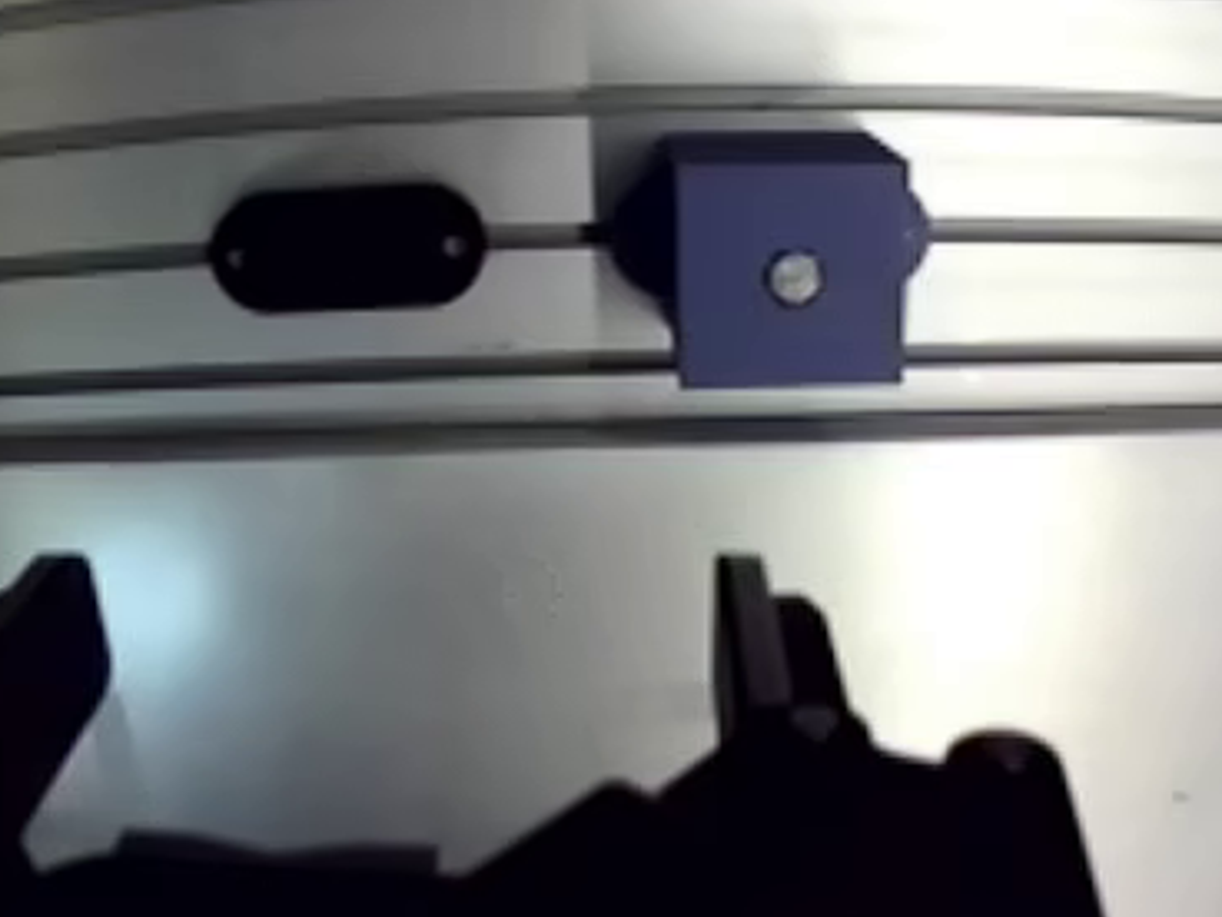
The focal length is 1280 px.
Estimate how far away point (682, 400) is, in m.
0.50
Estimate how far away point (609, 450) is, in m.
0.49
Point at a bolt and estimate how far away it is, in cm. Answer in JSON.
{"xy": [791, 274], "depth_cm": 40.3}
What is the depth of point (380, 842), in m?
0.56
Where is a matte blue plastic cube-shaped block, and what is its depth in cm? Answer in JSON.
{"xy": [775, 197], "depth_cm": 39.5}
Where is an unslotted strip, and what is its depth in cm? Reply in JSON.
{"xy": [576, 38], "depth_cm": 44.2}
